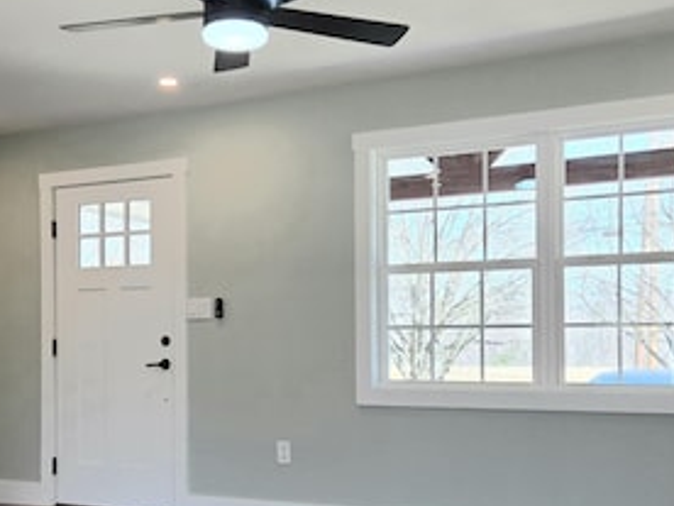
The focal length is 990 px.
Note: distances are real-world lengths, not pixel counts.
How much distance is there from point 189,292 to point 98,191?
0.98 meters

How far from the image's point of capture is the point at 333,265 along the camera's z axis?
5.70 m

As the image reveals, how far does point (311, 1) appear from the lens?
436cm

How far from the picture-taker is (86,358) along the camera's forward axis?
20.9 feet

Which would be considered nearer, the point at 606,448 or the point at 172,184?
the point at 606,448

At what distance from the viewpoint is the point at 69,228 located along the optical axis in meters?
6.51

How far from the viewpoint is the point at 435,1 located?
4441 millimetres

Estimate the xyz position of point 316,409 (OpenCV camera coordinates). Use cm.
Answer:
(-12, 91, 566)

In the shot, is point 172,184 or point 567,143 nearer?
point 567,143

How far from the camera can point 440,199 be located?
556cm

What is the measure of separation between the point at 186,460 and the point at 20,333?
5.19ft

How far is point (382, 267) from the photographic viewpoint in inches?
221

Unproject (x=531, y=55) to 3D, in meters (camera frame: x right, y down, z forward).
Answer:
(0.98, -1.00, 5.31)

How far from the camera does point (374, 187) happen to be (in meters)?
5.66

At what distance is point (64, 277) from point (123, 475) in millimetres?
1384

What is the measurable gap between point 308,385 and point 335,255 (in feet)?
2.50

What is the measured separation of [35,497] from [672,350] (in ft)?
13.5

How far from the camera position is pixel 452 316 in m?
5.47

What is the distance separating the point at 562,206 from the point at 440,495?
1644mm

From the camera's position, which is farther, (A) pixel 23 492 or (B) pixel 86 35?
(A) pixel 23 492

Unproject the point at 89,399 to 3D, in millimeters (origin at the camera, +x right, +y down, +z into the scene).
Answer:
(-1638, 968, 6342)
